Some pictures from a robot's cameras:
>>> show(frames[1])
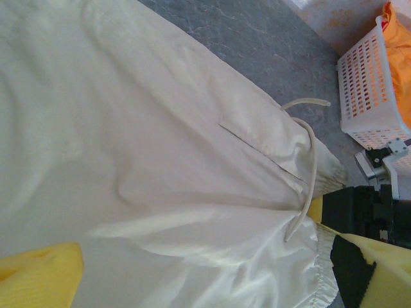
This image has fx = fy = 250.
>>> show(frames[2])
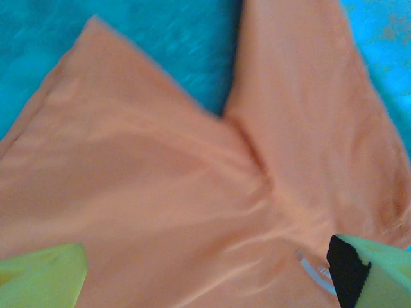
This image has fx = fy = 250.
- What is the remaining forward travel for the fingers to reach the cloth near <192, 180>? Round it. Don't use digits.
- Sixteen centimetres
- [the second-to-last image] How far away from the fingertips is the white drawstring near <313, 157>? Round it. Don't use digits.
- Twenty-nine centimetres
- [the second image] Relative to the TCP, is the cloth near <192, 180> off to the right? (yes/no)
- No
